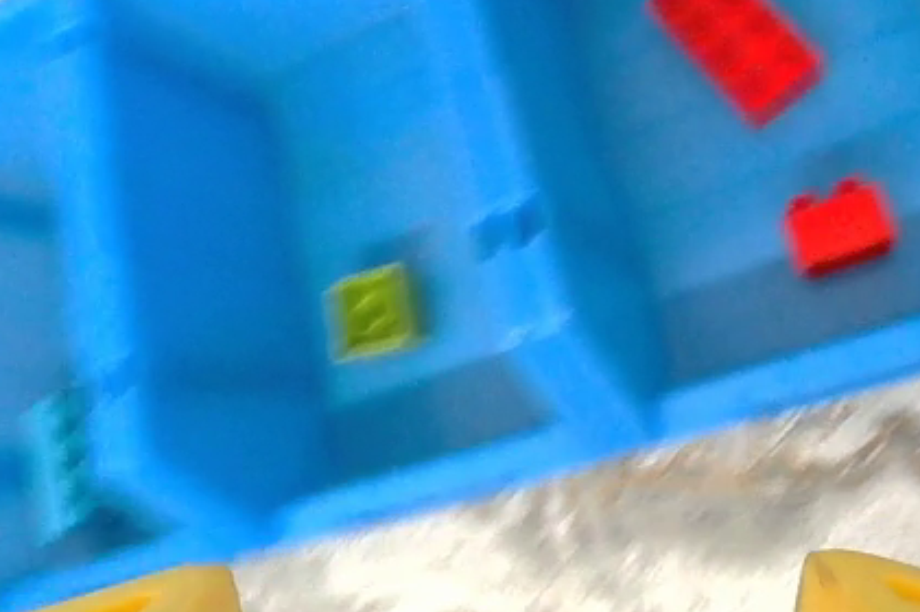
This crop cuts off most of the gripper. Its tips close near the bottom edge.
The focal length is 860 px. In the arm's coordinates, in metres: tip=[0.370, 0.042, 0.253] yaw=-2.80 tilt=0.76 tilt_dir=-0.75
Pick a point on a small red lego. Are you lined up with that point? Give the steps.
Small red lego: at (711, 9)
Spot straight below the gripper: (780, 499)
Error right in the picture ≈ -0.007 m
Error up in the picture ≈ 0.180 m
Picture right, in the arm's axes = (cos(yaw), sin(yaw)) = (cos(-2.80), sin(-2.80)) = (-0.942, -0.335)
Picture up, in the arm's axes = (-sin(yaw), cos(yaw)) = (0.335, -0.942)
Move = error right × picture right + error up × picture up = -0.007 × (-0.942, -0.335) + 0.180 × (0.335, -0.942) = (0.067, -0.167) m
Goal = tip + move = (0.370, 0.042) + (0.067, -0.167) = (0.437, -0.125) m
Length of the move = √(0.067² + (-0.167)²) = 0.180 m
Lined up (within 0.02 m)? 0.180 ≥ 0.02, so no
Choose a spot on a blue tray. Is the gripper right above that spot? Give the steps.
Blue tray: at (376, 49)
Spot straight below the gripper: (780, 499)
Error right in the picture ≈ -0.163 m
Error up in the picture ≈ 0.203 m
Picture right, in the arm's axes = (cos(yaw), sin(yaw)) = (cos(-2.80), sin(-2.80)) = (-0.942, -0.335)
Picture up, in the arm's axes = (-sin(yaw), cos(yaw)) = (0.335, -0.942)
Move = error right × picture right + error up × picture up = -0.163 × (-0.942, -0.335) + 0.203 × (0.335, -0.942) = (0.222, -0.137) m
Goal = tip + move = (0.370, 0.042) + (0.222, -0.137) = (0.592, -0.095) m
Length of the move = √(0.222² + (-0.137)²) = 0.261 m
Lined up (within 0.02 m)? 0.261 ≥ 0.02, so no
